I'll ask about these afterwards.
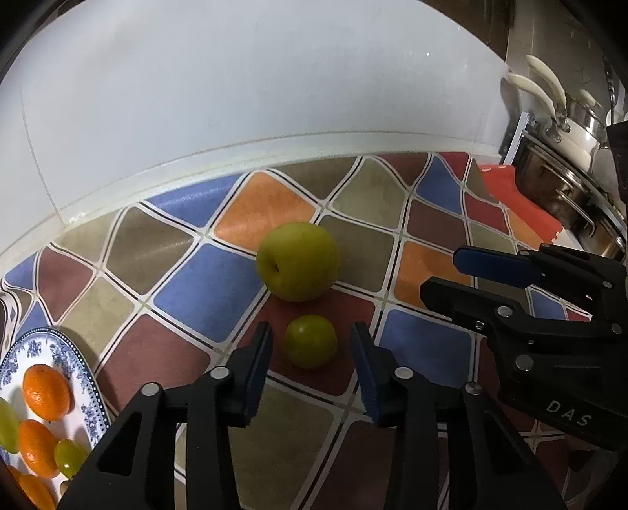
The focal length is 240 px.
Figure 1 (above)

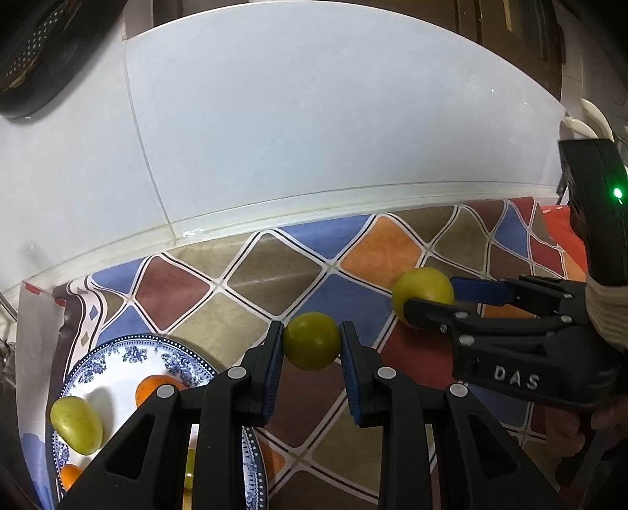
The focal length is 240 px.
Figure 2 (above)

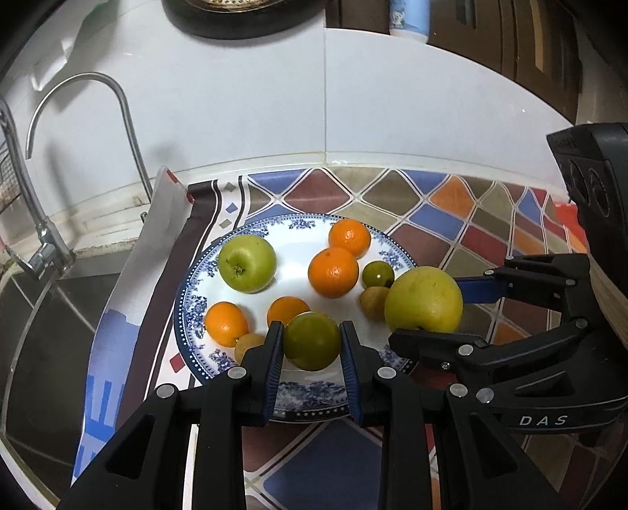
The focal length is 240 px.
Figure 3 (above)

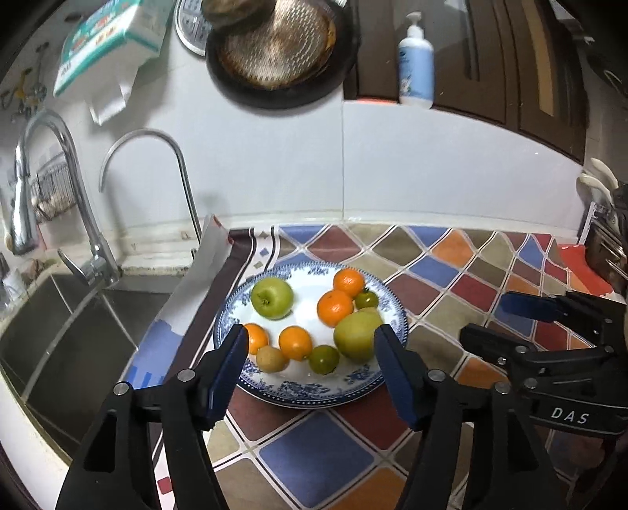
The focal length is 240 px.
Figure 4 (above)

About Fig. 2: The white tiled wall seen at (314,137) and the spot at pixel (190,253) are 15 cm apart.
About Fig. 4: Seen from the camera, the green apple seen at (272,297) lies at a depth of 26 cm.
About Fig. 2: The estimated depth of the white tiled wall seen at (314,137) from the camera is 19 cm.
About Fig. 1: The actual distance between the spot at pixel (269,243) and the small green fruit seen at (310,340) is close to 6 cm.
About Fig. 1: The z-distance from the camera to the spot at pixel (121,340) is 12 cm.
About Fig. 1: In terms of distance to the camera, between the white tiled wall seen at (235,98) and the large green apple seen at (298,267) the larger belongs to the white tiled wall.
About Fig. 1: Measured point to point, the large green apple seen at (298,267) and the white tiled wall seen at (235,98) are 15 cm apart.
